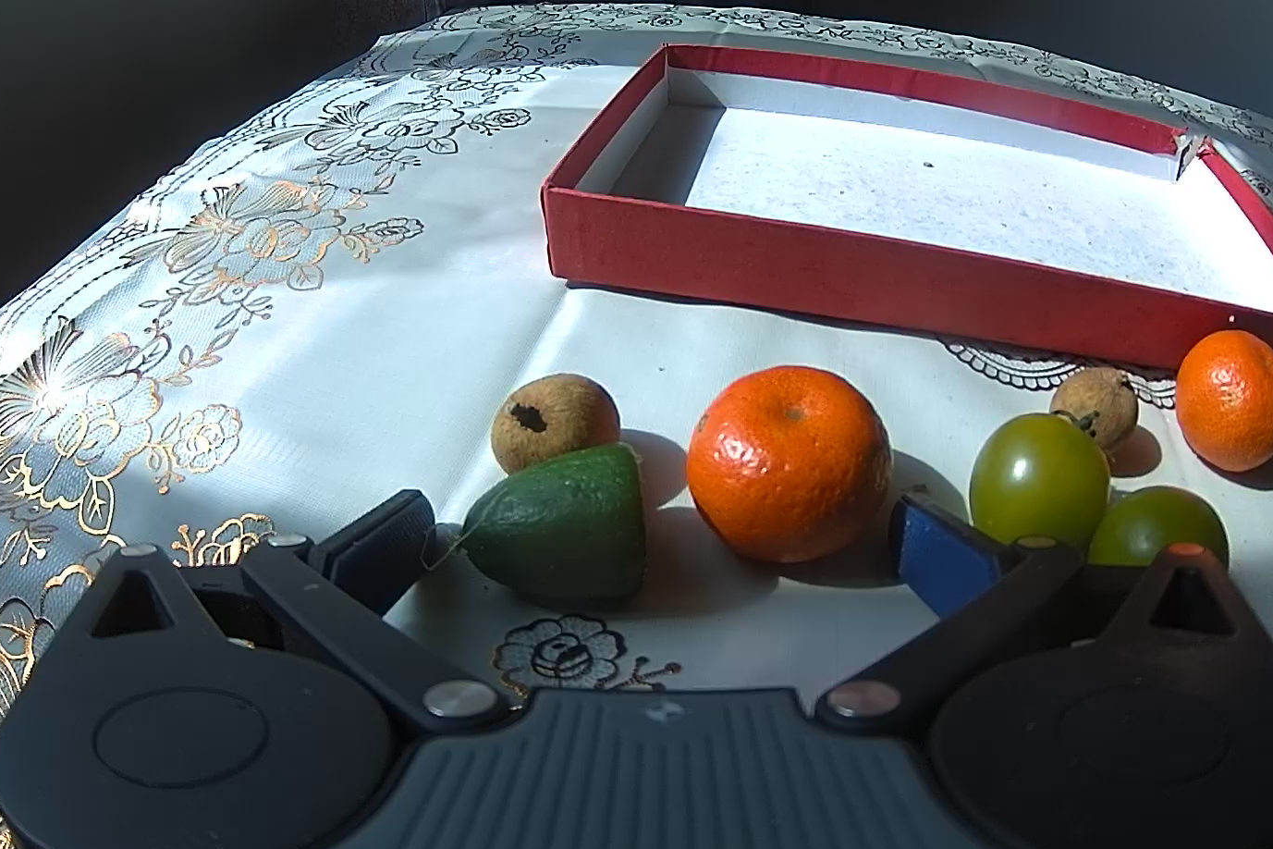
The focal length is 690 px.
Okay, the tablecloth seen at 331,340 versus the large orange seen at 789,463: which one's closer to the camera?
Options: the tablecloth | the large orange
the large orange
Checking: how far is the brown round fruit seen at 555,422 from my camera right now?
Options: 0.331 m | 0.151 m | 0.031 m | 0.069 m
0.151 m
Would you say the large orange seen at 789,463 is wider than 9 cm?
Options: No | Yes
No
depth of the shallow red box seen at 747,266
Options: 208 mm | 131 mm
208 mm
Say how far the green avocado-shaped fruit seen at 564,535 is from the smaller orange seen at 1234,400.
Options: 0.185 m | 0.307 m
0.185 m
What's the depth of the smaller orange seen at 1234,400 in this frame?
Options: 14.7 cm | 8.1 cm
14.7 cm
